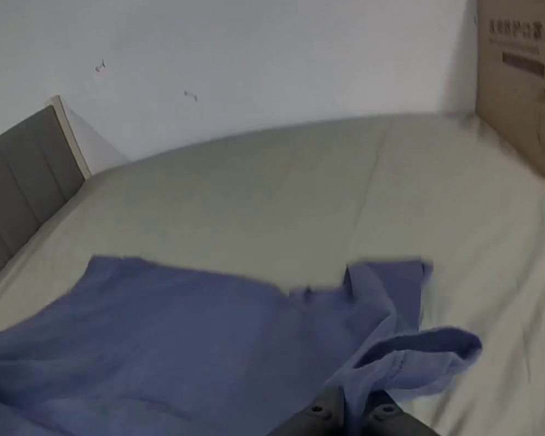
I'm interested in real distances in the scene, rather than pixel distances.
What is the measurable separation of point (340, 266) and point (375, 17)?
794 mm

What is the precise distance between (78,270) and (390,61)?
974mm

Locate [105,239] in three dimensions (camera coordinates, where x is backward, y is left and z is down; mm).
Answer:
(-646, 374, 35)

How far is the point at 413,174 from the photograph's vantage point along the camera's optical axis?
53.8 cm

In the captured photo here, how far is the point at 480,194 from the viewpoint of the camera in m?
0.441

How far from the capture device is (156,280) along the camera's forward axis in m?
0.447

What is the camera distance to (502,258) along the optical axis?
0.313 meters

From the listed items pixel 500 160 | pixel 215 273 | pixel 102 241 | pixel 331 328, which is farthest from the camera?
pixel 102 241

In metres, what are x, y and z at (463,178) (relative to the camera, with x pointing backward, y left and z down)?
(-0.494, -0.341, -0.083)

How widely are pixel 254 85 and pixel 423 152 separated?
1.955 ft

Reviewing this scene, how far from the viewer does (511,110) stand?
58.3 centimetres

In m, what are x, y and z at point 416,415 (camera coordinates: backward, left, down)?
(-0.201, -0.112, 0.163)

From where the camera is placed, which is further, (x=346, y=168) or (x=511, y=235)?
(x=346, y=168)

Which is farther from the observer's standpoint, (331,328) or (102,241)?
(102,241)

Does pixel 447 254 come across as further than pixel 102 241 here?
No

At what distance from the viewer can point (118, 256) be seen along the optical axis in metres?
0.560

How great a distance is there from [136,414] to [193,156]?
0.803m

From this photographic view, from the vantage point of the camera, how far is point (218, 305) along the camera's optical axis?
366 millimetres

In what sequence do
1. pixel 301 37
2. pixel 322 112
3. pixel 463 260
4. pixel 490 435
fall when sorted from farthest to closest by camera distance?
pixel 322 112, pixel 301 37, pixel 463 260, pixel 490 435

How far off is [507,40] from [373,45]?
1.289 ft

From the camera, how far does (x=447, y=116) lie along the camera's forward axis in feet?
2.675

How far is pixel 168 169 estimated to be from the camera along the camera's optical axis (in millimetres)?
911

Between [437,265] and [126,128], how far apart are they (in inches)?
46.72
